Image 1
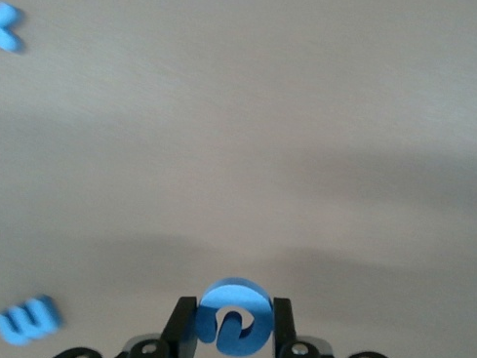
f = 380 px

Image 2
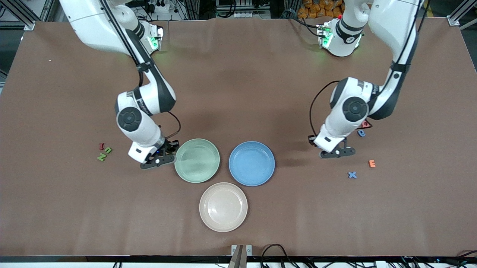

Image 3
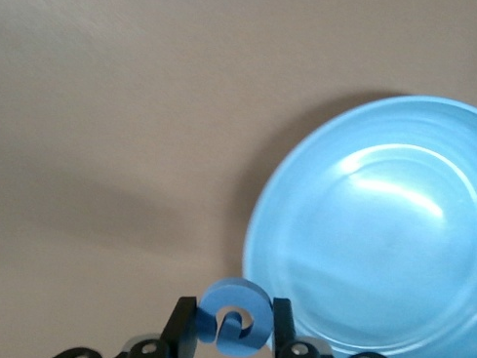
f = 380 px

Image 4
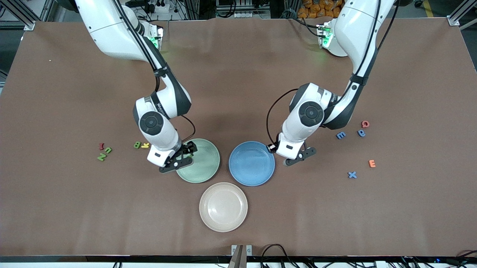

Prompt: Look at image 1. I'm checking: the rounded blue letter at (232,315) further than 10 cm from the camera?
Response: yes

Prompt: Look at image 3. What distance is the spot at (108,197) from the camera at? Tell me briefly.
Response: About 23.4 cm.

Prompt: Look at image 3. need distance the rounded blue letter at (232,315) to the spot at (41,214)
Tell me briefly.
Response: About 14.6 cm apart.

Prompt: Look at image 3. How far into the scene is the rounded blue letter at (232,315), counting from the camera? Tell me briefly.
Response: 15.4 cm, roughly.

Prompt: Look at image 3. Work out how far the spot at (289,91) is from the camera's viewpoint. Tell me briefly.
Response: The depth is 23.0 cm.

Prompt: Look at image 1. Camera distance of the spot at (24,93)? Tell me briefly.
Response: Estimated at 23.6 cm.

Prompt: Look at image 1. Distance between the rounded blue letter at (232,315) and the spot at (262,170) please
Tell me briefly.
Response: Somewhere around 9.9 cm.

